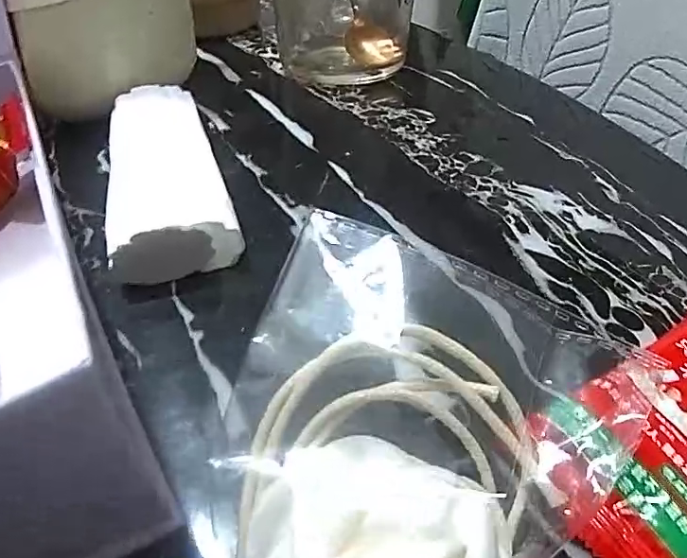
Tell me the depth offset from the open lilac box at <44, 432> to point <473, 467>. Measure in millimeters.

31mm

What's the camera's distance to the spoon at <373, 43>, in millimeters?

303mm

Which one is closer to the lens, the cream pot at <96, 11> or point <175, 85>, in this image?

the cream pot at <96, 11>

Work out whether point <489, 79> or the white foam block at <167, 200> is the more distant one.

point <489, 79>

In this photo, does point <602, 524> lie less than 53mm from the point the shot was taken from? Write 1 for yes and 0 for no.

0

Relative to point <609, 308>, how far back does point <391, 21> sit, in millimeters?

116mm

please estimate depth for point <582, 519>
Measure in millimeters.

117mm

